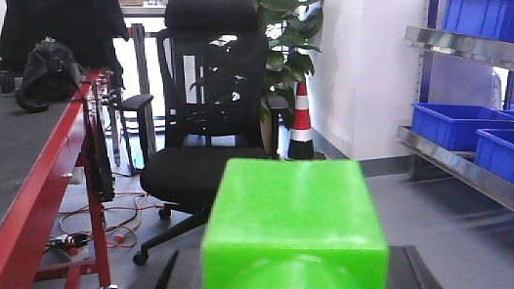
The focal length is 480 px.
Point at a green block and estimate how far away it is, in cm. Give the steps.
Location: (293, 216)
Opposite edges: (203, 278), (386, 278)
Apparent size = 386 − 203 = 183 px
Real size ≈ 3.2 cm
Distance = focal length × real size ÷ apparent size = 480 × 3.2 ÷ 183 = 8.4 cm
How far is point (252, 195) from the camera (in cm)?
9.6
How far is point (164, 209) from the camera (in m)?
2.267
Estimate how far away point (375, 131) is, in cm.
262.3
